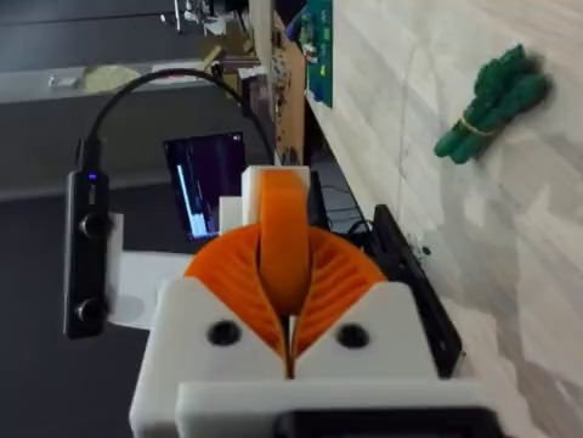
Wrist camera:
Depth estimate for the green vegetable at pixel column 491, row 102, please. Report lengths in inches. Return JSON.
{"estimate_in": 10.6}
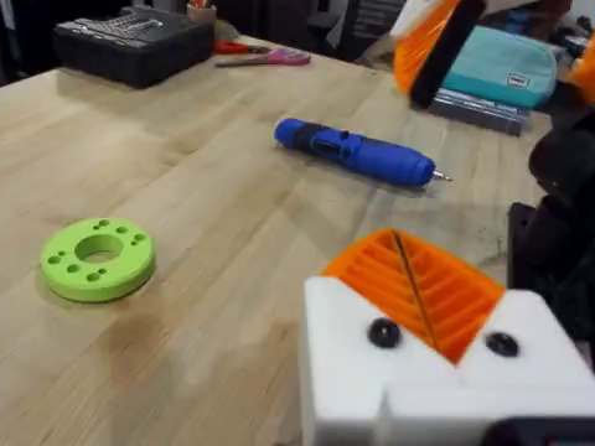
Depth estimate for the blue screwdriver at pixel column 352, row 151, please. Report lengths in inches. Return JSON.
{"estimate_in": 21.8}
